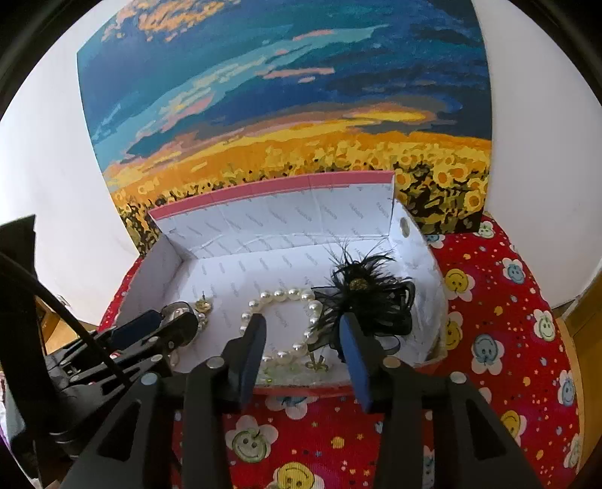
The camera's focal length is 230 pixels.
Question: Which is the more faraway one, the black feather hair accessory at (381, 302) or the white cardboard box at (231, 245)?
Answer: Seen from the camera, of the black feather hair accessory at (381, 302) and the white cardboard box at (231, 245) the further one is the white cardboard box.

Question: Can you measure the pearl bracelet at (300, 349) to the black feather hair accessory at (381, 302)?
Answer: The vector from the pearl bracelet at (300, 349) to the black feather hair accessory at (381, 302) has a length of 0.070 m.

